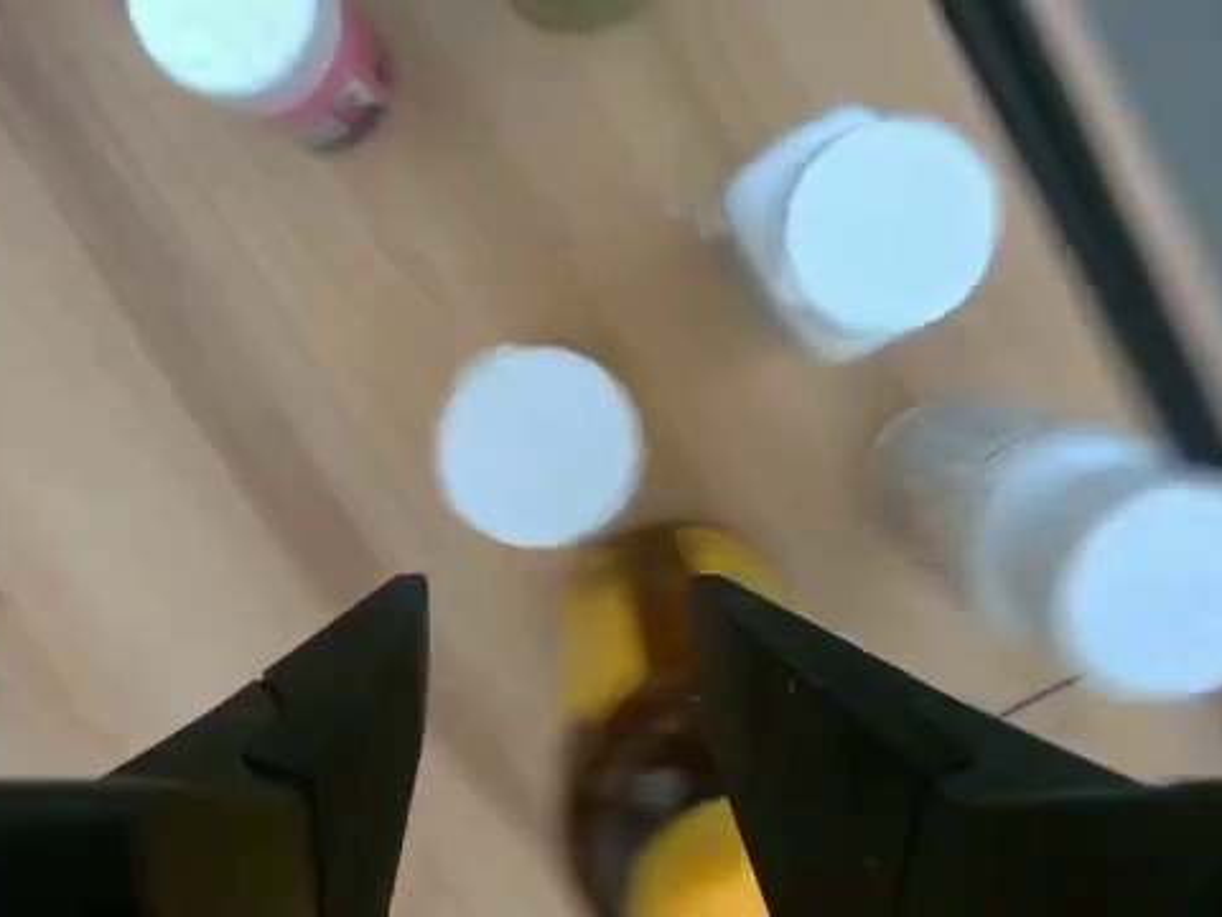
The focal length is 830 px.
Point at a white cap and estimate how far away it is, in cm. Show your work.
Location: (538, 447)
Edge pixels: (436, 447), (640, 447)
Size in pixels = 640 - 436 = 204 px
Physical size ≈ 4.5 cm
Distance from the camera = focal length × physical size / size in pixels = 830 × 4.5 / 204 = 18.3 cm
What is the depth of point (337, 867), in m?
0.064
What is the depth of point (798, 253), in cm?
15.5
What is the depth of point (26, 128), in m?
0.289
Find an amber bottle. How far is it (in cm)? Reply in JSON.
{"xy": [650, 727], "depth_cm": 15.3}
